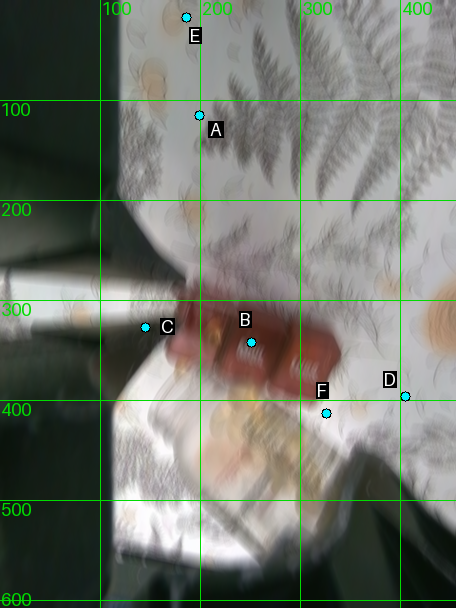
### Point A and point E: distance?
About 1.5 inches.

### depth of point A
6.7 inches, roughly.

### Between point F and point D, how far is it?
Just about 1.8 inches.

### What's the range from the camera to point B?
The camera is 7.2 inches from point B.

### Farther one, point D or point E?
point D

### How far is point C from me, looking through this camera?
Roughly 4.0 inches.

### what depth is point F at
The camera is 8.9 inches from point F.

